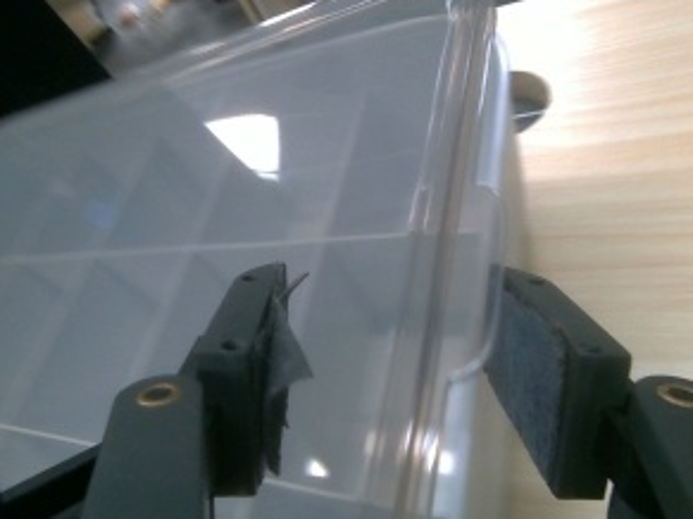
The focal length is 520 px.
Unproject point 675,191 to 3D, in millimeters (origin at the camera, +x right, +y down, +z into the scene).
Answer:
(131, -27, 207)

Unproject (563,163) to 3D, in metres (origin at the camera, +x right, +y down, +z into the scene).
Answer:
(0.098, -0.044, 0.236)

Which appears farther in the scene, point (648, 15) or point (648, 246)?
point (648, 15)

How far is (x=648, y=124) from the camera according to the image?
229mm

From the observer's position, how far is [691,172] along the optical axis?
20.9 cm

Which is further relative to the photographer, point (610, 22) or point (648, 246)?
point (610, 22)

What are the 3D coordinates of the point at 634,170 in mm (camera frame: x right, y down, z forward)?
(121, -38, 219)

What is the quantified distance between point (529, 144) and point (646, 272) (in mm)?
85

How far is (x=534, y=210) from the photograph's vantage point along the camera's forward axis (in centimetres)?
22.8

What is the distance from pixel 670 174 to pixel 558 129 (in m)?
0.054

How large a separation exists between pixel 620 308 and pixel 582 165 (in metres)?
0.072

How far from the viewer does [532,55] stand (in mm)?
282

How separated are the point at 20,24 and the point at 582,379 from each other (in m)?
1.201

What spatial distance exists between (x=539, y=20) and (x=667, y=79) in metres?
0.087

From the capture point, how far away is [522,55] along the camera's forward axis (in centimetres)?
28.4

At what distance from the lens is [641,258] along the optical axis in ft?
0.648

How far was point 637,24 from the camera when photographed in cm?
26.4

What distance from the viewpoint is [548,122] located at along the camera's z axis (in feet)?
0.825

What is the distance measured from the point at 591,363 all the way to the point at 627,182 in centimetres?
17.8

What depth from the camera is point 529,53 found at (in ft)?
0.931
